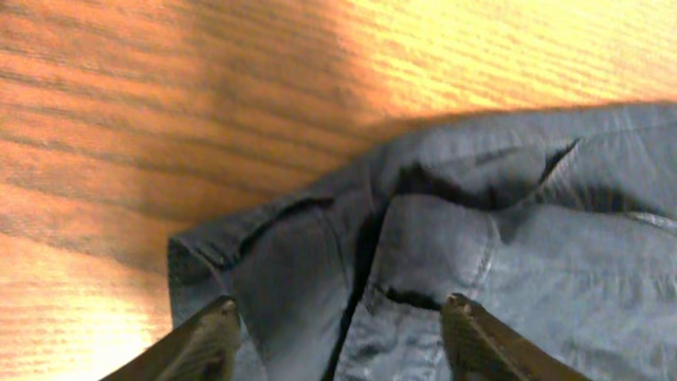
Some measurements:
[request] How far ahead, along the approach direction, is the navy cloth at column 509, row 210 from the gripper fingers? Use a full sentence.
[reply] In the gripper's forward direction, the gap from the tips to the navy cloth measures 3.3in.
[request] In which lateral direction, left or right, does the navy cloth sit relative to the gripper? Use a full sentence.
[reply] With the gripper as reference, the navy cloth sits to the right.
